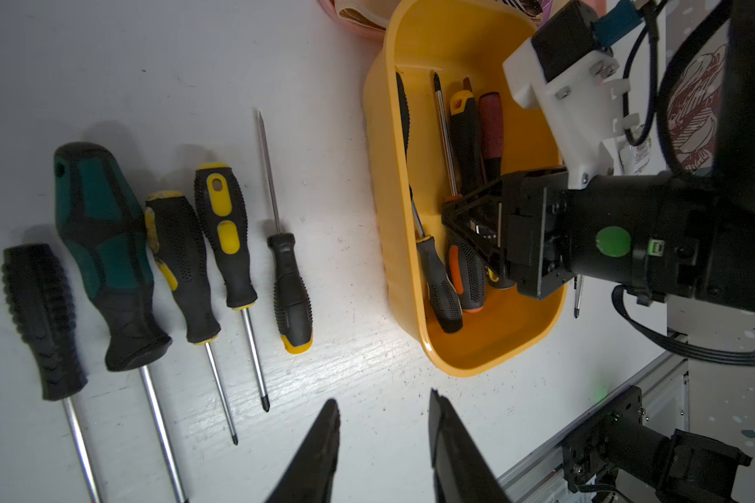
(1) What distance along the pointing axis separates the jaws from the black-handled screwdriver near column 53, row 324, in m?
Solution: 0.045 m
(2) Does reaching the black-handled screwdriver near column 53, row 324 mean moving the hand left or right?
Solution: left
